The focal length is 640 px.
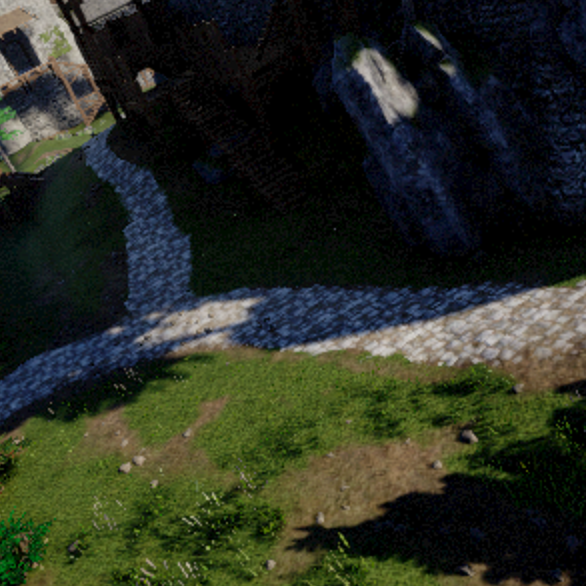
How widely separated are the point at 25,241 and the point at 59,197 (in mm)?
3271

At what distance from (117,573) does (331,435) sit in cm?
565

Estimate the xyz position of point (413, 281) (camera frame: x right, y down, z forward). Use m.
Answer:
(3.44, -0.22, 19.00)

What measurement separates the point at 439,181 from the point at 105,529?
12733 mm

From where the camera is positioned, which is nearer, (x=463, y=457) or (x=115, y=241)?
(x=463, y=457)

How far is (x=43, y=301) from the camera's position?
91.4 ft

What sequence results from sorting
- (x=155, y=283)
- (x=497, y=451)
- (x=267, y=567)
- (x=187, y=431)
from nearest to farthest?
(x=267, y=567)
(x=497, y=451)
(x=187, y=431)
(x=155, y=283)

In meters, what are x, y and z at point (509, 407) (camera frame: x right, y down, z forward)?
(4.43, 2.43, 13.30)

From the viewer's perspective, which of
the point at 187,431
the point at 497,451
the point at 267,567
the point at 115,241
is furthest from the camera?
the point at 115,241

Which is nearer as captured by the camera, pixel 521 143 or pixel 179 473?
pixel 179 473

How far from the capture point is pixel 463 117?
1833 cm

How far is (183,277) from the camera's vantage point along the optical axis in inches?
974

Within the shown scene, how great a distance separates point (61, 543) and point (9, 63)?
5854 cm

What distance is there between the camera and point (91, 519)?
14.9 metres

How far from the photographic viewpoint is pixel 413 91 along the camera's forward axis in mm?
18460

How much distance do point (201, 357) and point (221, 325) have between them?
1639 mm

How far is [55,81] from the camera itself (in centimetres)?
6338

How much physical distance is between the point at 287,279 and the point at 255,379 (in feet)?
17.2

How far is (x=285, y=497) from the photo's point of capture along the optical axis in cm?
1343

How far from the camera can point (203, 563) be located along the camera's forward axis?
12.5 m

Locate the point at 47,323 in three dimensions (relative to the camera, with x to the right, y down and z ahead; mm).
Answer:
(-10297, 1368, 26128)

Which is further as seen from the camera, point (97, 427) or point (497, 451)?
point (97, 427)

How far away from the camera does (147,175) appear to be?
104 feet
